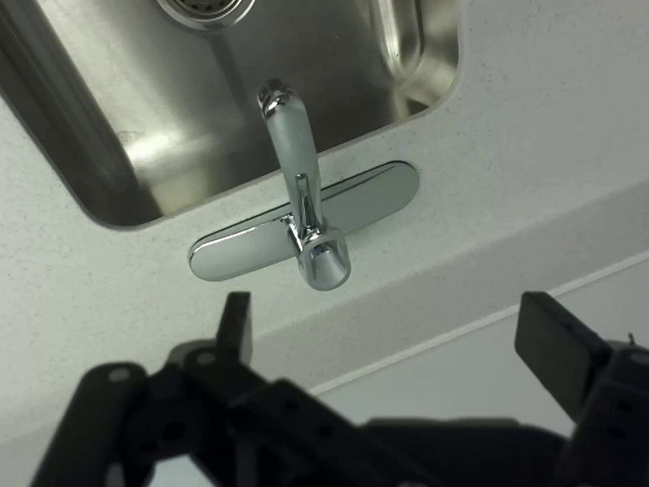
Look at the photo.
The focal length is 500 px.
Depth estimate for the spot at (93, 235), please. (in centimetres)
46 centimetres
Depth estimate for the spot at (364, 316), please. (in centimetres)
60 centimetres
Depth estimate for the spot at (15, 124), please. (in centimetres)
38 centimetres
